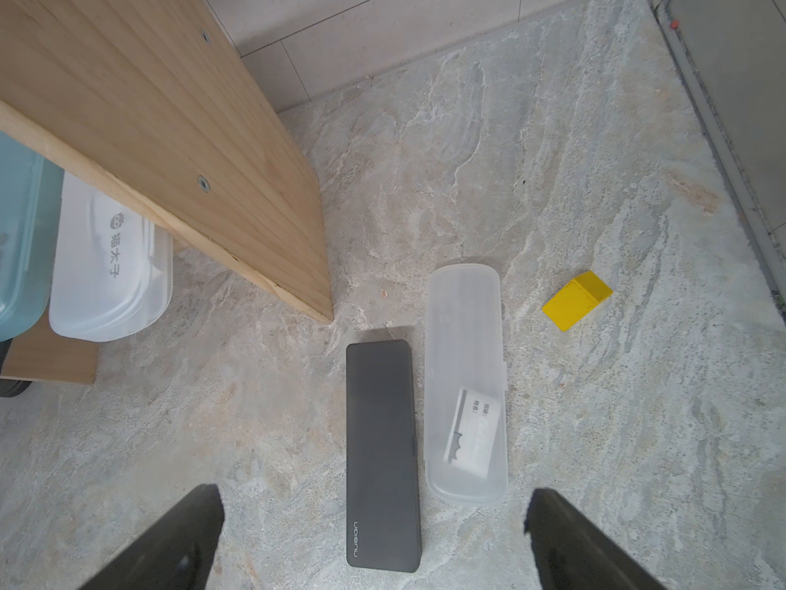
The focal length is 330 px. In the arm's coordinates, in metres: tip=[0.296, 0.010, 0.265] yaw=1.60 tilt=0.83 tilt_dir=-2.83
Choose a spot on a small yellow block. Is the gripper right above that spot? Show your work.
Small yellow block: pixel (585, 291)
Spot straight below the gripper: (449, 453)
Gap right in the image ≈ 0.132 m
Gap up in the image ≈ 0.132 m
Image right, in the arm's axes = (cos(yaw), sin(yaw)) = (cos(1.60), sin(1.60)) = (-0.029, 1.000)
Image up, in the arm's axes = (-sin(yaw), cos(yaw)) = (-1.000, -0.029)
Move = gap right × image right + gap up × image up = 0.132 × (-0.029, 1.000) + 0.132 × (-1.000, -0.029) = (-0.136, 0.128) m
Target = tip + move = (0.296, 0.010) + (-0.136, 0.128) = (0.160, 0.138) m
Length of the move = √((-0.136)² + 0.128²) = 0.187 m
Lined up (within 0.02 m)? 0.187 ≥ 0.02, so no
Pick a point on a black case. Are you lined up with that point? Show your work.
Black case: pixel (382, 545)
Spot straight below the gripper: (449, 453)
Gap right in the image ≈ -0.068 m
Gap up in the image ≈ -0.077 m
Image right, in the arm's axes = (cos(yaw), sin(yaw)) = (cos(1.60), sin(1.60)) = (-0.029, 1.000)
Image up, in the arm's axes = (-sin(yaw), cos(yaw)) = (-1.000, -0.029)
Move = gap right × image right + gap up × image up = -0.068 × (-0.029, 1.000) + (-0.077) × (-1.000, -0.029) = (0.079, -0.066) m
Target = tip + move = (0.296, 0.010) + (0.079, -0.066) = (0.375, -0.056) m
Length of the move = √(0.079² + (-0.066)²) = 0.103 m
Lined up (within 0.02 m)? 0.103 ≥ 0.02, so no
